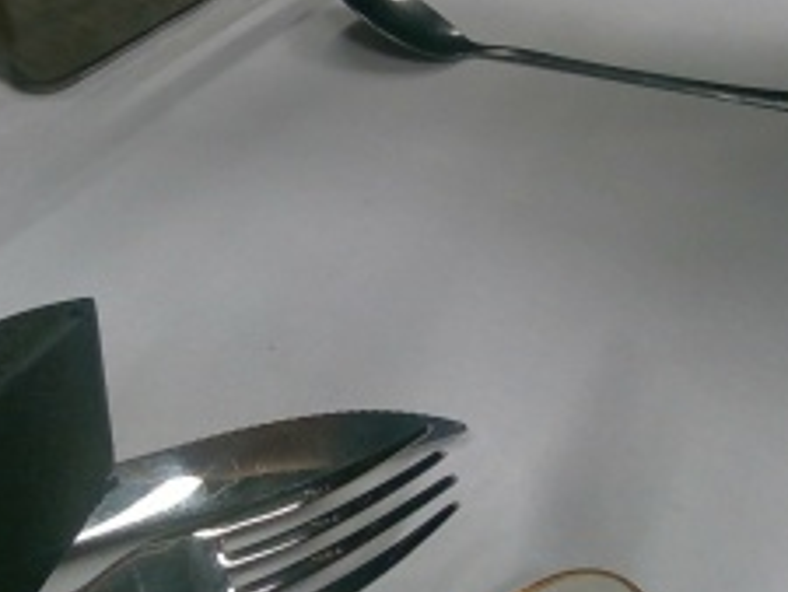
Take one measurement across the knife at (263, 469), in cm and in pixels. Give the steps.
Physical size: about 1.6 cm
Opposite edges: (255, 429), (272, 508)
Size in the image = sqrt((272 - 255)^2 + (508 - 429)^2) = 81 px
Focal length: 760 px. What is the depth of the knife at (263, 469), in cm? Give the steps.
Depth = focal length * physical size / size in the image = 760 * 1.6 / 81 = 15.0 cm
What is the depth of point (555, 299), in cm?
18.4
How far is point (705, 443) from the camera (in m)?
0.162
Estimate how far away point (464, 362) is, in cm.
16.9
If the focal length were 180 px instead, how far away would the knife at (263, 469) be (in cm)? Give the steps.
Depth = focal length * physical size / size in the image = 180 * 1.6 / 81 = 3.6 cm
